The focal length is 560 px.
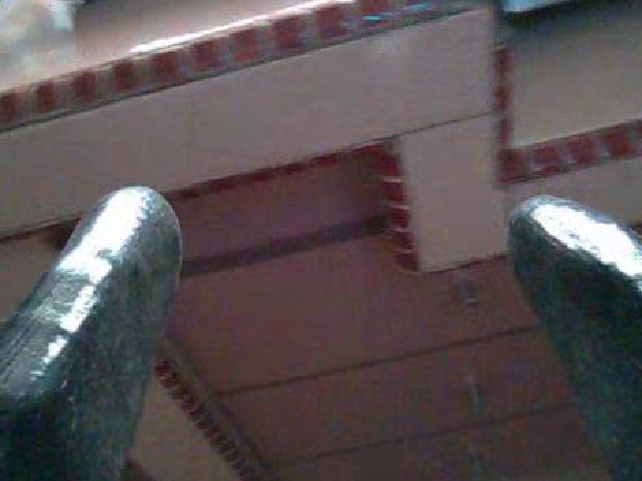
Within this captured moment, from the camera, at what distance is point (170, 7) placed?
0.952 feet

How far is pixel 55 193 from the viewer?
0.288 m

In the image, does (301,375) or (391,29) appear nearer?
(391,29)

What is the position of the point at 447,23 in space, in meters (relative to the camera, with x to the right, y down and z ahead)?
(0.056, -0.096, 0.239)

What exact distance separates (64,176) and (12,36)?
0.114 metres

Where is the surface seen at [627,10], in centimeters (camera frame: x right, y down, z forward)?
(21.7, -16.3, 38.0)

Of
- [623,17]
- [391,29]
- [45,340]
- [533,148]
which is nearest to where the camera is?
[45,340]

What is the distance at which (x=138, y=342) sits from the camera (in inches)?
3.25

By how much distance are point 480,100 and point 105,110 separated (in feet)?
0.586

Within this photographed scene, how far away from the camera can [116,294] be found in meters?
0.073

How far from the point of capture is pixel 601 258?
0.245 ft

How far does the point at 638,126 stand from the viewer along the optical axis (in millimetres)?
302

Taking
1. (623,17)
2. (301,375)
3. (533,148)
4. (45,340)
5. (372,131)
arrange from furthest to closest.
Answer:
(301,375)
(623,17)
(533,148)
(372,131)
(45,340)

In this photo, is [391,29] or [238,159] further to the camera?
[238,159]

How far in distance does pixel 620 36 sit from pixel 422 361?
33.4cm

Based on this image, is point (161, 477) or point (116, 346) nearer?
point (116, 346)

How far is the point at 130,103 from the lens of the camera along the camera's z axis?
25.2 centimetres

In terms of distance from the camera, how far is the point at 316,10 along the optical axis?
242mm

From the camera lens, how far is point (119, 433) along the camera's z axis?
77mm

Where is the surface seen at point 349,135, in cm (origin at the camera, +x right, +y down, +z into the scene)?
(1.4, -5.3, 27.7)

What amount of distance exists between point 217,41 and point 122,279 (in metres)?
0.199

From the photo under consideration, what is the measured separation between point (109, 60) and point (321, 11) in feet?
0.339
